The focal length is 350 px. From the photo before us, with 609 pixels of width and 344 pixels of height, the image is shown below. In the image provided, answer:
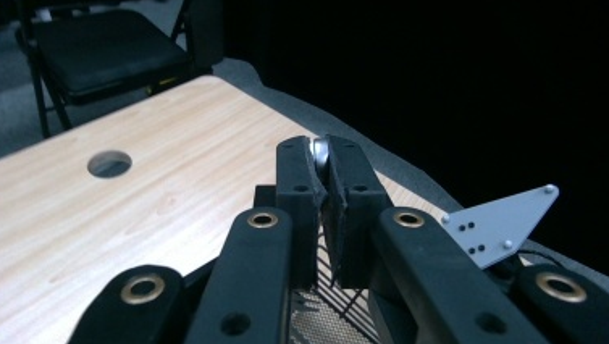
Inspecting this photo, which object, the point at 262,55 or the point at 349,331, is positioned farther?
the point at 262,55

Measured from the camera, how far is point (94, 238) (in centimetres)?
34.6

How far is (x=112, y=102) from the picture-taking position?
4.966 feet

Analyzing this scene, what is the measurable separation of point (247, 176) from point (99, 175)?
176 millimetres

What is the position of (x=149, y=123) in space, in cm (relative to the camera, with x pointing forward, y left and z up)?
(48.6, 21.7, 6.8)

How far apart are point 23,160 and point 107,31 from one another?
0.871 meters

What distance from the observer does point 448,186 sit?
1195 mm

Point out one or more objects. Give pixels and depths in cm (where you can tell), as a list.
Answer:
- thin silver utensil [320,154]
- bare wooden tabletop [73,228]: 34.9 cm

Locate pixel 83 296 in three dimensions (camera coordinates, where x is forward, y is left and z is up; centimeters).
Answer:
(30.4, 19.8, -11.2)

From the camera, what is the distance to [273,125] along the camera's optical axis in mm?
536

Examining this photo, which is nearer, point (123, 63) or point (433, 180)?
point (123, 63)

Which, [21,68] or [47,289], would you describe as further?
[21,68]

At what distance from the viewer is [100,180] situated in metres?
0.400

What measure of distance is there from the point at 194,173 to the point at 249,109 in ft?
0.541

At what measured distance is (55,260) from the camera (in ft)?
1.055

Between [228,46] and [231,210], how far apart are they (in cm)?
136.3

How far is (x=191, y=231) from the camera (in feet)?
1.227

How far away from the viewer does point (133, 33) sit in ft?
3.680
